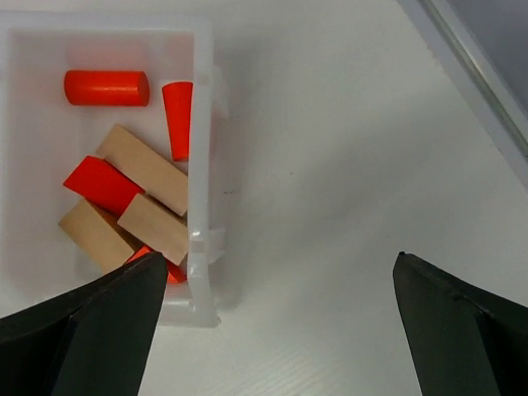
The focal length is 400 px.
(1) Moving the red-orange cylinder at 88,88 toward the tan rectangular block at 121,149: up or down, as seen in the picture?
Solution: Down.
(2) Should the red-orange cylinder be moved right or left so that it lands in the horizontal middle of the photo?
Solution: Right.
(3) Determine whether the tan rectangular block at 121,149 must move left or right to become horizontally centred in the image.
Solution: Right.
(4) Is the width of the red-orange cylinder larger than 4 centimeters? Yes or no?
Solution: No.
